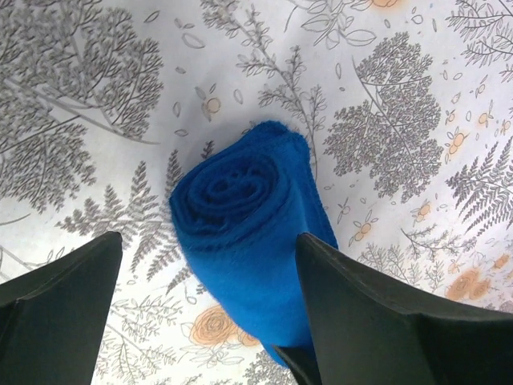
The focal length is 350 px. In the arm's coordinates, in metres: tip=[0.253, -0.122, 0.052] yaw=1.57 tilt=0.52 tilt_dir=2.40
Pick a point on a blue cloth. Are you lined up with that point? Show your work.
Blue cloth: at (244, 200)
Where the gripper would land: (194, 219)
Gap right in the picture: about 0.022 m
Gap up in the picture: about 0.009 m
Picture right, in the arm's axes = (cos(yaw), sin(yaw)) = (cos(1.57), sin(1.57)) = (0.001, 1.000)
Picture up, in the arm's axes = (-sin(yaw), cos(yaw)) = (-1.000, 0.001)
Move = gap right * picture right + gap up * picture up = 0.022 * (0.001, 1.000) + 0.009 * (-1.000, 0.001) = (-0.009, 0.022) m
Goal = tip + move = (0.253, -0.122) + (-0.009, 0.022) = (0.244, -0.100) m
Length of the move = sqrt((-0.009)^2 + 0.022^2) = 0.024 m
Lined up (within 0.02 m)? 0.024 >= 0.02, so no
